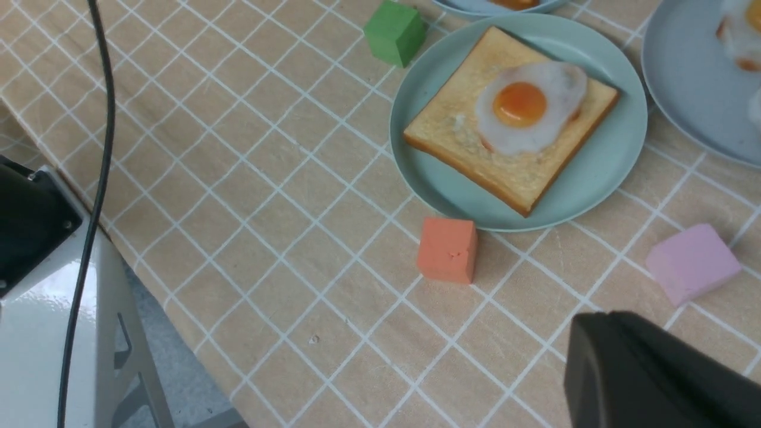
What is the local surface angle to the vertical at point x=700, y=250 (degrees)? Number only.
89
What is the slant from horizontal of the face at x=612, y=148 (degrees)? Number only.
16
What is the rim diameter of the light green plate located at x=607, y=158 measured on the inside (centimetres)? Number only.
17.7
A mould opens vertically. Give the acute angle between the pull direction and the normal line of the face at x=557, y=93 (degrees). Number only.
6
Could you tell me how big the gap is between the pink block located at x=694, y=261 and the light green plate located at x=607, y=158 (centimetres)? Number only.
4.9
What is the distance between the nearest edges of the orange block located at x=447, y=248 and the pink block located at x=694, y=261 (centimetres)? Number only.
10.6
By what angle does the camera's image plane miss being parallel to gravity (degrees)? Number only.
63
